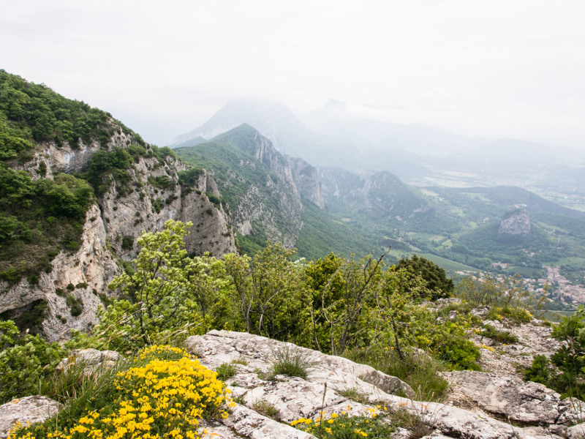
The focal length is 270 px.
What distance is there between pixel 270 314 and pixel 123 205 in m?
53.0

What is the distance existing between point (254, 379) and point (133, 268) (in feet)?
174

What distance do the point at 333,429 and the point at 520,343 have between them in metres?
10.4

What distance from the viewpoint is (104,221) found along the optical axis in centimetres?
4887

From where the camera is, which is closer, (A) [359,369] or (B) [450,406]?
(B) [450,406]

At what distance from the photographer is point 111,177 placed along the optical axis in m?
51.6

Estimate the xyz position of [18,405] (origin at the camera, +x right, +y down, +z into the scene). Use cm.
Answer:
(-387, 263, 370)

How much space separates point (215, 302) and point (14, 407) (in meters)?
8.90

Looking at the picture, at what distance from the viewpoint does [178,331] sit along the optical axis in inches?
273

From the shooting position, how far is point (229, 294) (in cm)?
1300

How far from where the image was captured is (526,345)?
9.79 meters

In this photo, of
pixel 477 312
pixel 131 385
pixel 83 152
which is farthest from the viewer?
pixel 83 152

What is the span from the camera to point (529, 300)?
16753mm

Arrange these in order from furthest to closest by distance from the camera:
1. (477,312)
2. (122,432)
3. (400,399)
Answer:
(477,312) → (400,399) → (122,432)

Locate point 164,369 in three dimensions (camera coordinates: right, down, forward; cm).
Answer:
(-184, 215, 378)

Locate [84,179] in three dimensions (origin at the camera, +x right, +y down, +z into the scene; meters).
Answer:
(-38.24, -7.26, 48.32)

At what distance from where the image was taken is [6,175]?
32975mm

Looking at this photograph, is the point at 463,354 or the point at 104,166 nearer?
the point at 463,354

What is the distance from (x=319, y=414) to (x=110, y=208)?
57673 mm

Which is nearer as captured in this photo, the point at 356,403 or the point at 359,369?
the point at 356,403

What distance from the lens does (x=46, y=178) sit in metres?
39.8

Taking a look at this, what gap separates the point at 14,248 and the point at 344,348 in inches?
1498

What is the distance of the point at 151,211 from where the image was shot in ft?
194
